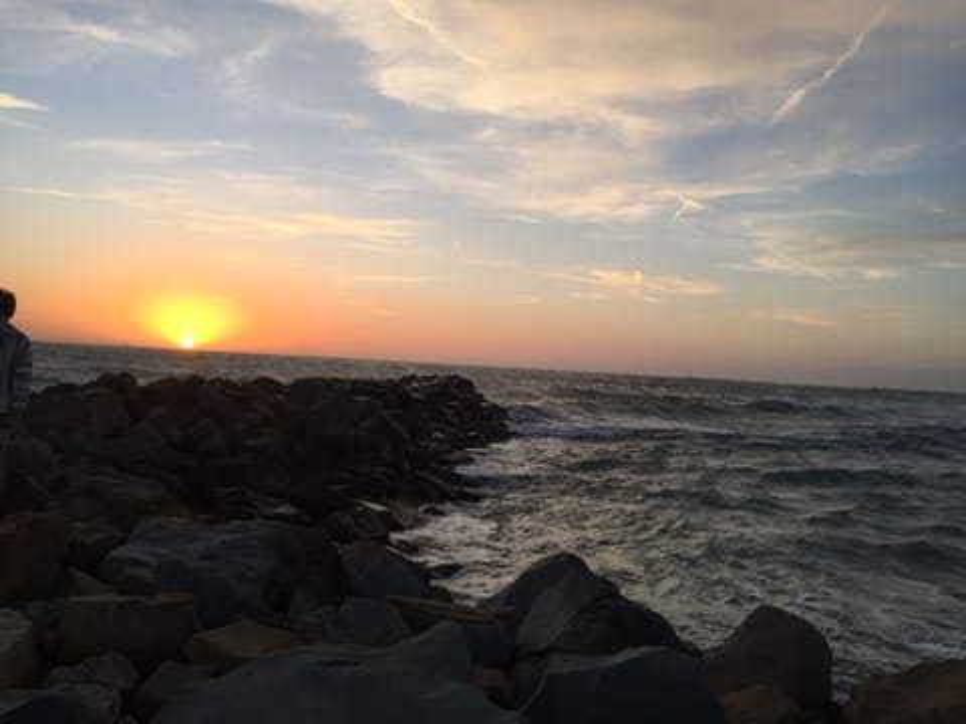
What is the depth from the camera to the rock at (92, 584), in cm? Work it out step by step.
Opposite edges: (65, 589), (114, 590)
True span parallel to the image plane ≈ 29.9 cm
Span in the image = √((114 - 65)² + (590 - 589)²) = 49 px
Focal length ≈ 780 px
Distance from the camera = focal length × true span / span in the image = 780 × 29.9 / 49 = 476.0 cm
